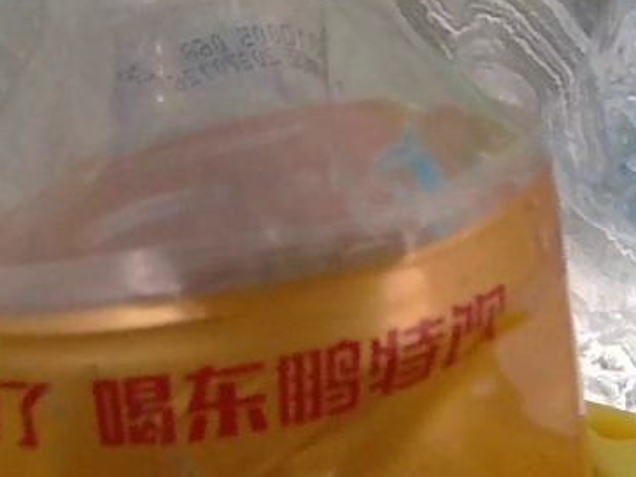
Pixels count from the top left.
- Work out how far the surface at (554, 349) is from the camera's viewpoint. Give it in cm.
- About 6 cm.
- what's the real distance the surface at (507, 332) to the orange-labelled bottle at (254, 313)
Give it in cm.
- About 2 cm.
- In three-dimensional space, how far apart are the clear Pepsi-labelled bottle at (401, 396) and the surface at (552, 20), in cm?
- I don't see any clear Pepsi-labelled bottle in this image.
